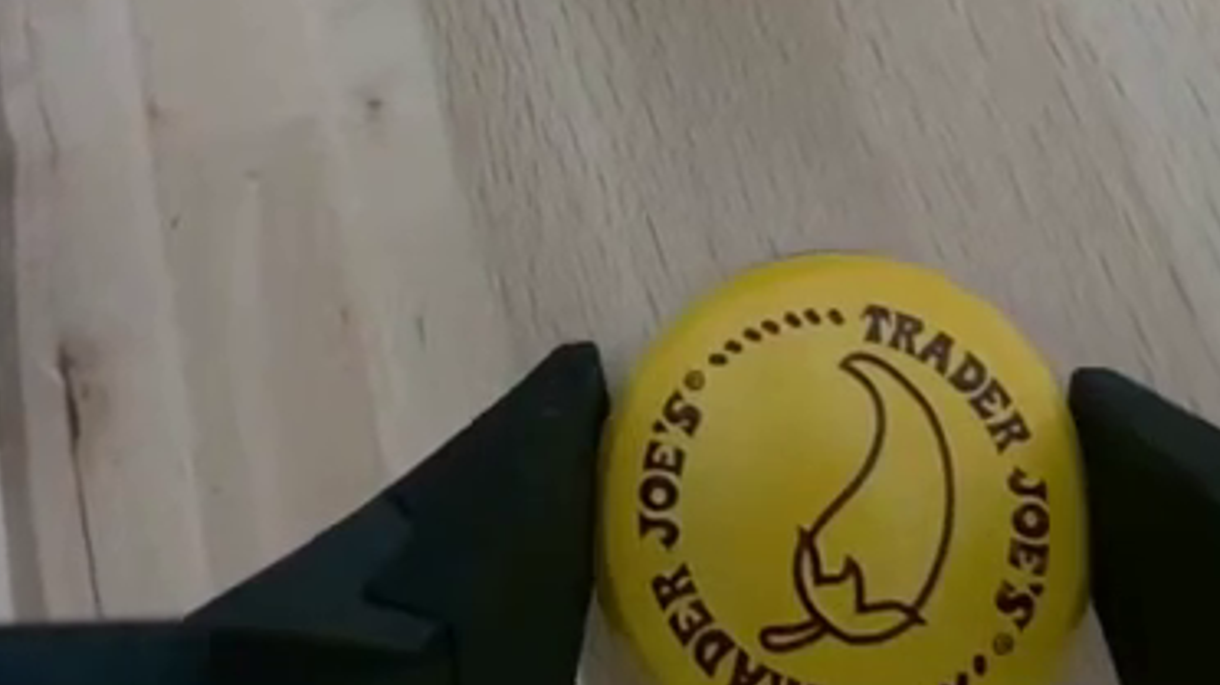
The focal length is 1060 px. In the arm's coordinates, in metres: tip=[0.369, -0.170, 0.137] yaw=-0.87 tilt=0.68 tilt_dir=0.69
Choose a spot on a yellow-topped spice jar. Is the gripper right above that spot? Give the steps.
Yellow-topped spice jar: pixel (841, 499)
Spot straight below the gripper: (843, 411)
Error right in the picture ≈ -0.002 m
Error up in the picture ≈ -0.010 m
Picture right, in the arm's axes = (cos(yaw), sin(yaw)) = (cos(-0.87), sin(-0.87)) = (0.645, -0.764)
Picture up, in the arm's axes = (-sin(yaw), cos(yaw)) = (0.764, 0.645)
Move = error right × picture right + error up × picture up = -0.002 × (0.645, -0.764) + (-0.010) × (0.764, 0.645) = (-0.009, -0.005) m
New position = tip + move = (0.369, -0.170) + (-0.009, -0.005) = (0.360, -0.175) m
Length of the move = √((-0.009)² + (-0.005)²) = 0.010 m
Lined up (within 0.02 m)? 0.010 < 0.02, so yes
